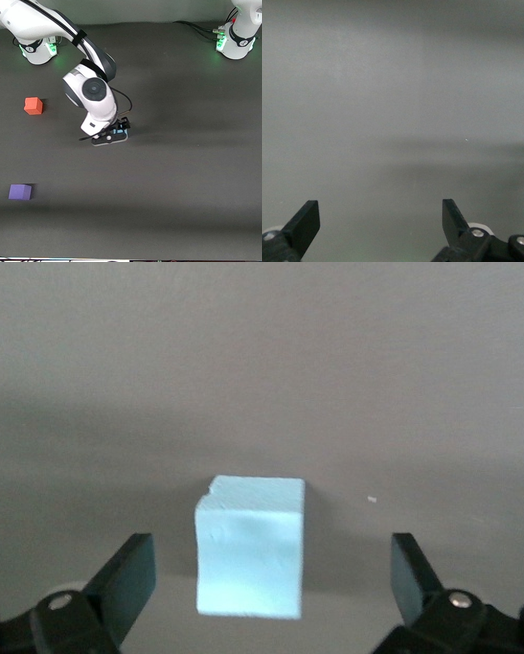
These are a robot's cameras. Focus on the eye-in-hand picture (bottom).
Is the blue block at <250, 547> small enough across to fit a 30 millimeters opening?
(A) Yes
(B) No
B
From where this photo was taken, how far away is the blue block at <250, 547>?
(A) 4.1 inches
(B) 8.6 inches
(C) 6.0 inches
B
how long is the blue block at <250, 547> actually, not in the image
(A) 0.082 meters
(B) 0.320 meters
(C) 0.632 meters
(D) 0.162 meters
A
